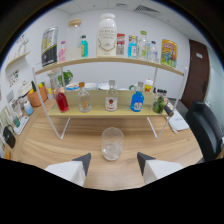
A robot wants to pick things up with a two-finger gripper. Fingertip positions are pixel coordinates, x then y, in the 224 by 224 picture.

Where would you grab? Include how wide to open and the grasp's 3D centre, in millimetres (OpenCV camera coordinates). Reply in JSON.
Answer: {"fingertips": [[99, 139], [126, 141]], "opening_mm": 83, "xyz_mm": [2, 85, 258]}

